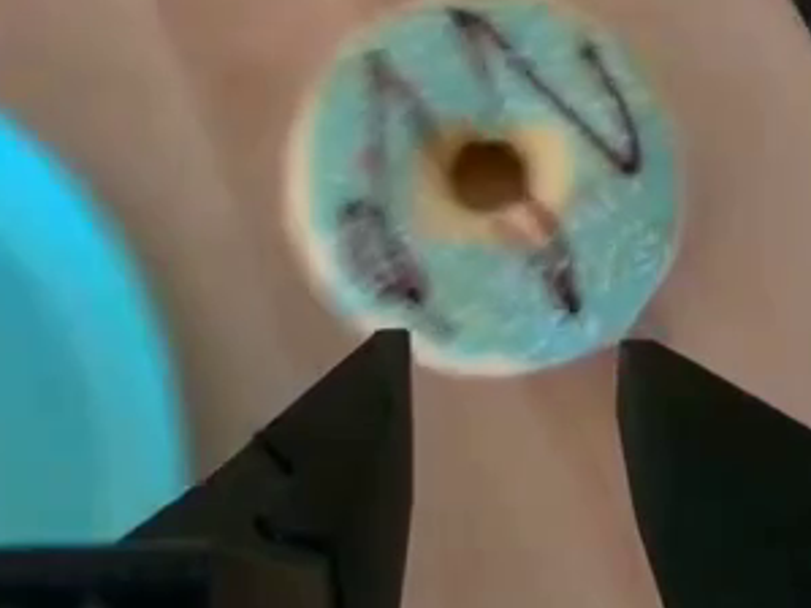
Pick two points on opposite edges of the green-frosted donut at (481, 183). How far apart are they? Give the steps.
True size ~ 9.1 cm
Opposite edges: (312, 95), (666, 272)
Size in the image = sqrt((666 - 312)**2 + (272 - 95)**2) = 396 px
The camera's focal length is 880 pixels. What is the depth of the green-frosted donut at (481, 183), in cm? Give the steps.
Distance from the camera = focal length * true size / size in the image = 880 * 9.1 / 396 = 20.2 cm
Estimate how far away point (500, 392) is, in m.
0.214
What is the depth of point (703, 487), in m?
0.082
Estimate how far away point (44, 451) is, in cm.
19.2
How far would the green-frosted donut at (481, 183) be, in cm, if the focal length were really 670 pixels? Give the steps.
Distance from the camera = focal length * true size / size in the image = 670 * 9.1 / 396 = 15.4 cm
